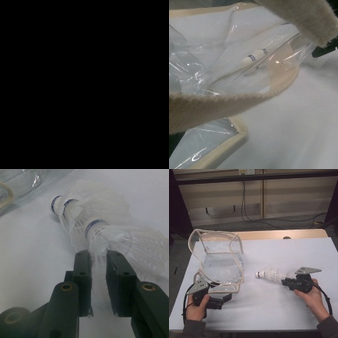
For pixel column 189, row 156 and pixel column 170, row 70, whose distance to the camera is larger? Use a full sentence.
Of pixel column 189, row 156 and pixel column 170, row 70, the more distant from the viewpoint is pixel column 170, row 70.
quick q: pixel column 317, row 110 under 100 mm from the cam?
No.
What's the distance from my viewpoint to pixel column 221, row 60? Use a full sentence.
The depth of pixel column 221, row 60 is 292 mm.
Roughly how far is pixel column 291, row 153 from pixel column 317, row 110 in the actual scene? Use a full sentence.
distance from pixel column 291, row 153 to pixel column 317, row 110 is roughly 88 mm
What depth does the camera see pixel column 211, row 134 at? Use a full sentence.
In this image, the depth of pixel column 211, row 134 is roughly 172 mm.
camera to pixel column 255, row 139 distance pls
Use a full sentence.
The depth of pixel column 255, row 139 is 183 mm.
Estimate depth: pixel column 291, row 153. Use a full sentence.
Pixel column 291, row 153 has a depth from the camera of 178 mm.
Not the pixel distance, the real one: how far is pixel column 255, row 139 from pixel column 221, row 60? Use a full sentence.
Pixel column 221, row 60 lies at a distance from pixel column 255, row 139 of about 159 mm.
